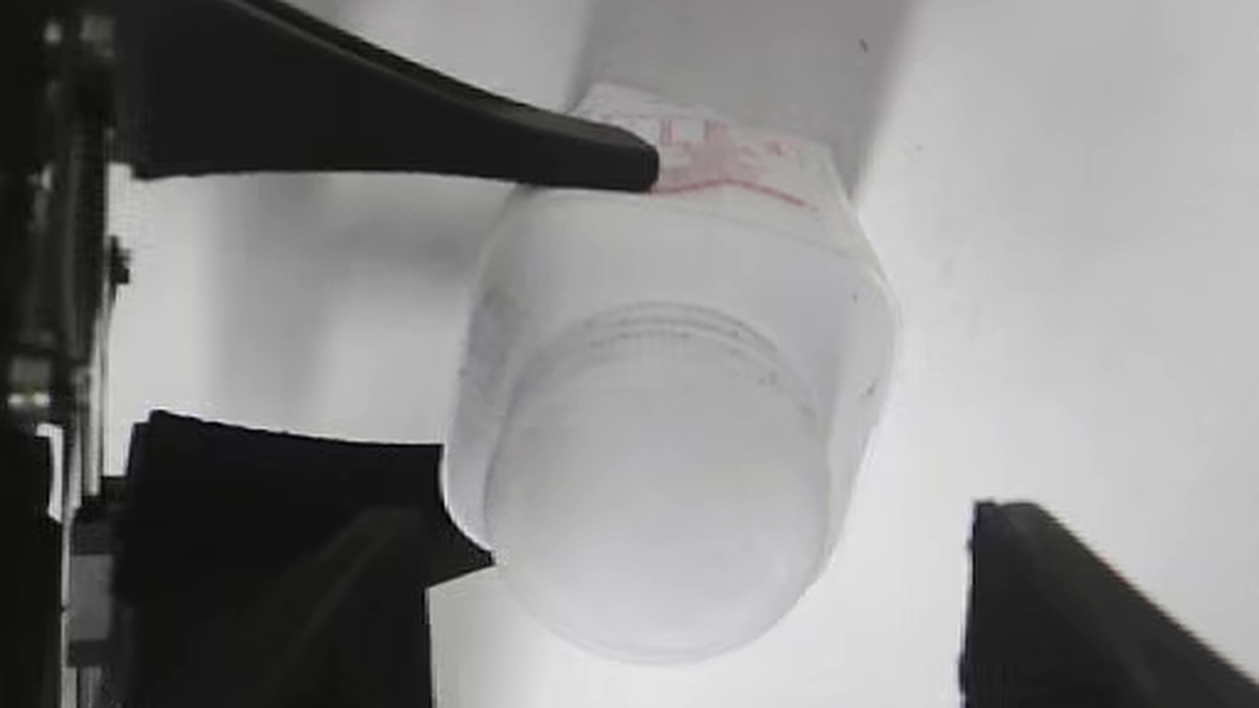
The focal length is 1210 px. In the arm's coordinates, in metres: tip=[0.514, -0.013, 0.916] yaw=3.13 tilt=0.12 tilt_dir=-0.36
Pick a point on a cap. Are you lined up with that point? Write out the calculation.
Cap: pixel (652, 511)
Going straight down, the gripper lands at: (709, 536)
Gap right in the image ≈ -0.006 m
Gap up in the image ≈ 0.003 m
Image right, in the arm's axes = (cos(yaw), sin(yaw)) = (cos(3.13), sin(3.13)) = (-1.000, 0.012)
Image up, in the arm's axes = (-sin(yaw), cos(yaw)) = (-0.012, -1.000)
Move = gap right × image right + gap up × image up = -0.006 × (-1.000, 0.012) + 0.003 × (-0.012, -1.000) = (0.006, -0.003) m
Target = tip + move = (0.514, -0.013) + (0.006, -0.003) = (0.520, -0.016) m
Length of the move = √(0.006² + (-0.003)²) = 0.007 m
Lined up (within 0.02 m)? 0.007 < 0.02, so yes
